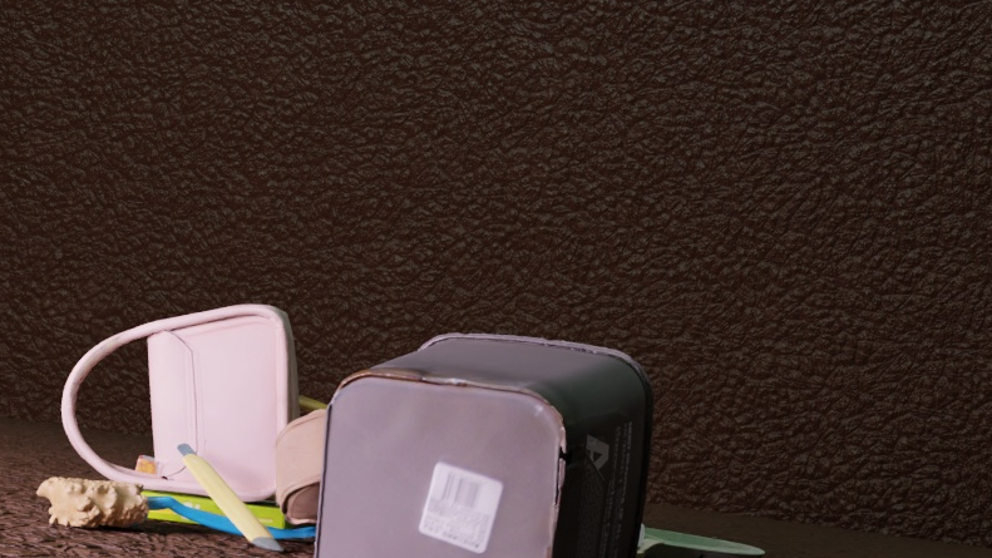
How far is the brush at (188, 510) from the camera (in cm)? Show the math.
Edge pixels: (50, 506), (313, 527)
Physical size parallel to the image plane ~ 23.5 cm
Size in pixels = sqrt((313 - 50)**2 + (527 - 506)**2) = 264 px
Focal length ~ 1150 px
Depth = focal length * physical size / size in pixels = 1150 * 23.5 / 264 = 102.4 cm
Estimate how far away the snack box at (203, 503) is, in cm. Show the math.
Edge pixels: (148, 508), (284, 519)
Physical size parallel to the image plane ~ 13.6 cm
Size in pixels = sqrt((284 - 148)**2 + (519 - 508)**2) = 136 px
Depth = focal length * physical size / size in pixels = 1150 * 13.6 / 136 = 115.0 cm
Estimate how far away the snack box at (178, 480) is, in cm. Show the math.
Edge pixels: (134, 464), (275, 480)
Physical size parallel to the image plane ~ 16.3 cm
Size in pixels = sqrt((275 - 134)**2 + (480 - 464)**2) = 142 px
Depth = focal length * physical size / size in pixels = 1150 * 16.3 / 142 = 132.0 cm
